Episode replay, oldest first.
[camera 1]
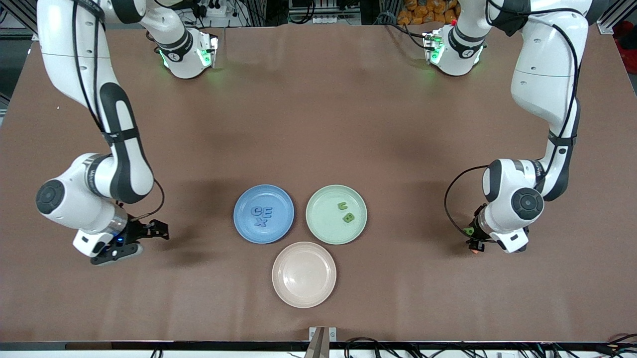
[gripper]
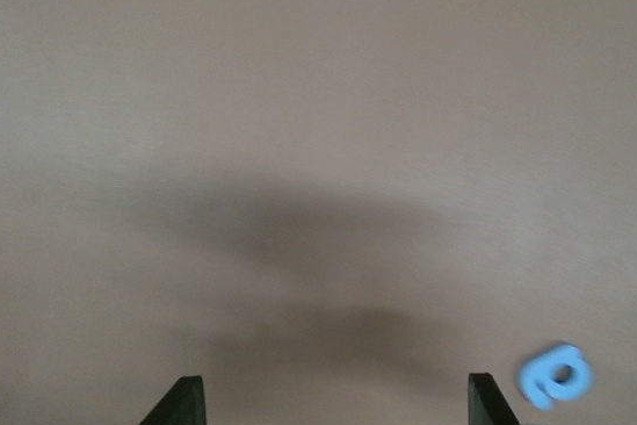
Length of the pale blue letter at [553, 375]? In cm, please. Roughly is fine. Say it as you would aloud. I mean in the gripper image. Four centimetres
